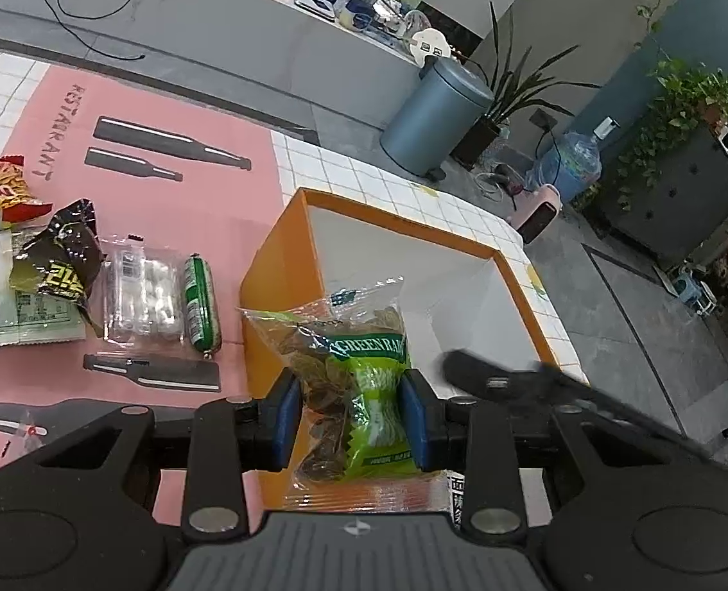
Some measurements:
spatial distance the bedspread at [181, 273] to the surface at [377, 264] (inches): Not in the image
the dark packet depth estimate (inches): 10.1
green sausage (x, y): [202, 304]
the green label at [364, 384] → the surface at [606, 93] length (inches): 99.4
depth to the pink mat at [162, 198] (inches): 15.6
